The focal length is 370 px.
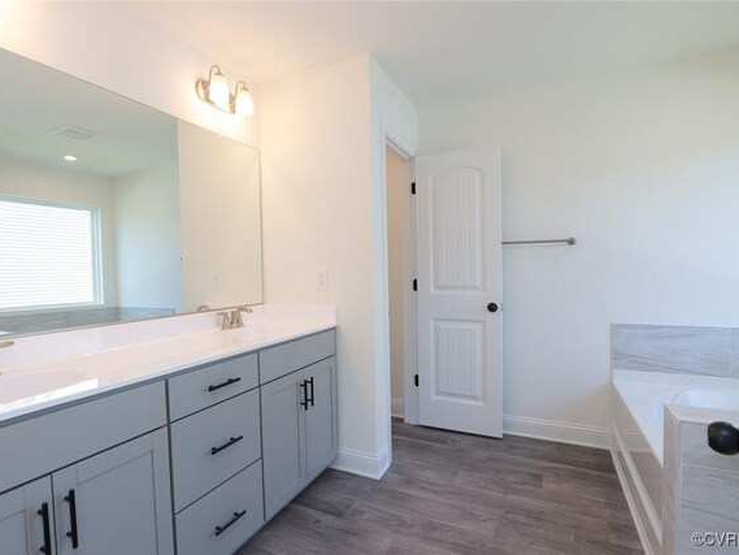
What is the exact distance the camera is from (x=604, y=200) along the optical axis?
2.41 m

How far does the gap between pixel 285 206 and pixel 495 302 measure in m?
1.51

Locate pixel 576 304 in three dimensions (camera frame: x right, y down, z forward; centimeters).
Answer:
(135, 18, 249)

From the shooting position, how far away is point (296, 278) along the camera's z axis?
2255 mm

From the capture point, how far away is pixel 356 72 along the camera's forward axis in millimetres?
2052

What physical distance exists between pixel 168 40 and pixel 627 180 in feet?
8.77

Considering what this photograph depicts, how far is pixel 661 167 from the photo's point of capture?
7.52 feet

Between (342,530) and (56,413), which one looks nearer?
(56,413)

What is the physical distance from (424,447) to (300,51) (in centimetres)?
248

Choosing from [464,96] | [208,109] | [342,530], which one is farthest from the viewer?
[464,96]

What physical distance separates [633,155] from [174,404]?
2.78 m

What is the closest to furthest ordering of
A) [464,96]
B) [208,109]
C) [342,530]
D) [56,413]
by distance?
1. [56,413]
2. [342,530]
3. [208,109]
4. [464,96]

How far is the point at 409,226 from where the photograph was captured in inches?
110

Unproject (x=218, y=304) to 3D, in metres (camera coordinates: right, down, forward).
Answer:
(-0.85, 0.15, 2.08)

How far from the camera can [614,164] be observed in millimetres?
2383

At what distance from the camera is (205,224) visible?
2026mm

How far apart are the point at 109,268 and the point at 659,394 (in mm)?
2934

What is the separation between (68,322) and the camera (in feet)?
4.60

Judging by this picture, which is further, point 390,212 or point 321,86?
point 390,212

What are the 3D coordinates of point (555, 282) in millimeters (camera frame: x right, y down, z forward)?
(1234, 35, 2535)

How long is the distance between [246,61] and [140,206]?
101cm

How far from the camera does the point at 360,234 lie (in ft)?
6.80

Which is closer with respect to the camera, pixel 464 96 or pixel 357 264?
pixel 357 264
